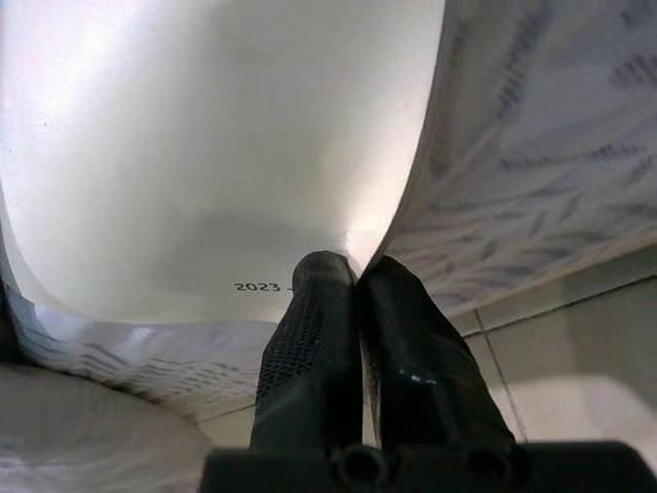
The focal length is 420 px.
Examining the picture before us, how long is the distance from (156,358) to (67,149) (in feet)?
0.557

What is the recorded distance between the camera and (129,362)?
0.238 meters

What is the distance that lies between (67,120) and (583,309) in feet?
1.466

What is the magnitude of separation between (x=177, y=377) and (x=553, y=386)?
37.1 centimetres

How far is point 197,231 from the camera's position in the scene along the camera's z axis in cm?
10.3

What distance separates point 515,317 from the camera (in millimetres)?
453

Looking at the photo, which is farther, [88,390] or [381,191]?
[88,390]

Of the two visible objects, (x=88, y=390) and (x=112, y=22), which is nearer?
(x=112, y=22)

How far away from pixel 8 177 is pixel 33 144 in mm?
18

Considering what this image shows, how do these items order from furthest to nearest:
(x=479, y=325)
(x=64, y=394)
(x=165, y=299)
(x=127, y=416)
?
(x=479, y=325), (x=127, y=416), (x=64, y=394), (x=165, y=299)

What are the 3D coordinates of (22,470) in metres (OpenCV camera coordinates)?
(-0.175, 0.133, 0.238)

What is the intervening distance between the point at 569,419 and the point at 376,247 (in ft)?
1.433

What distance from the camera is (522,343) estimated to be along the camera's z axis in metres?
0.448

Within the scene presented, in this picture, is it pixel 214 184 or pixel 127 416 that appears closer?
pixel 214 184

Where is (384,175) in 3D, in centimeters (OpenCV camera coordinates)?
(1.2, -1.3, 8.4)

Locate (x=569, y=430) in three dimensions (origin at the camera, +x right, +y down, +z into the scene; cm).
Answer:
(24.4, 19.0, 41.0)

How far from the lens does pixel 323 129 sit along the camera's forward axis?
0.084 metres

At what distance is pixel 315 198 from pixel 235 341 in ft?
0.513

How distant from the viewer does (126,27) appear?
0.075 meters

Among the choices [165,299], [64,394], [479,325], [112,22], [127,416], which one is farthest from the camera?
[479,325]

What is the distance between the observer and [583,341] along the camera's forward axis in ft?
1.314

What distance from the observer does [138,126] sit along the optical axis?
88mm

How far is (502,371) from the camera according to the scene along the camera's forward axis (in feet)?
1.525
